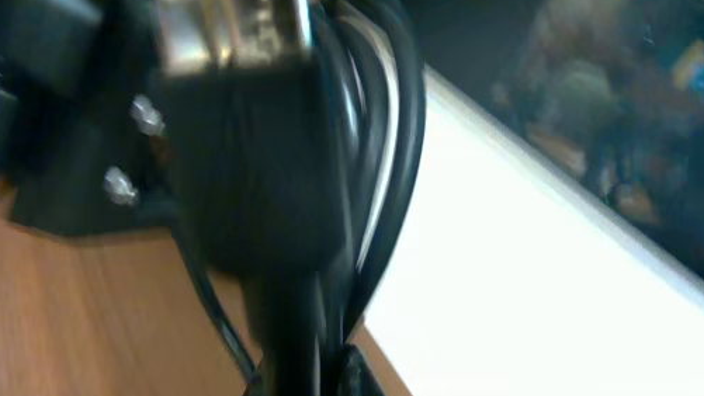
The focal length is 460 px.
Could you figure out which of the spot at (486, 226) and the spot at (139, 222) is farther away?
the spot at (486, 226)
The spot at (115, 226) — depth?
0.120 m
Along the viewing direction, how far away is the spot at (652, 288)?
0.514 m
